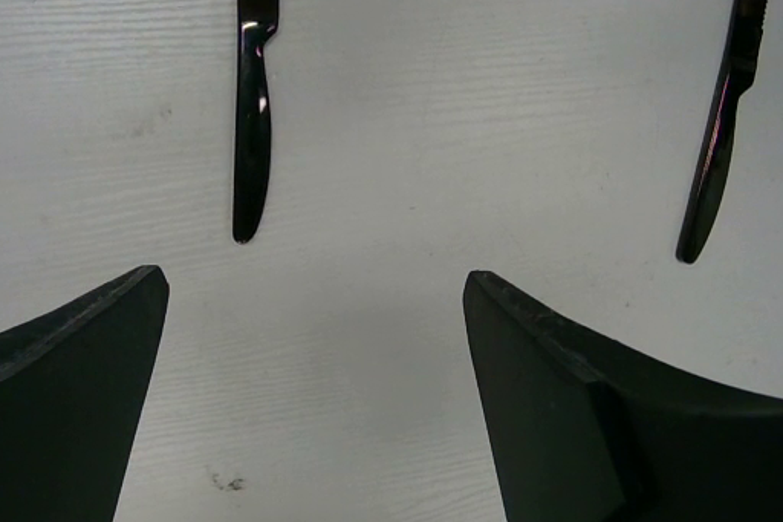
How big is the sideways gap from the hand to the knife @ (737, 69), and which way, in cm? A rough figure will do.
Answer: 22 right
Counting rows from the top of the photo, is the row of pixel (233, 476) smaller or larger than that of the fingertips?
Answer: larger
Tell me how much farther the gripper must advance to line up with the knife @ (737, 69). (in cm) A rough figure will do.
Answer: 18
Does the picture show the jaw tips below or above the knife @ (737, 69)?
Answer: below
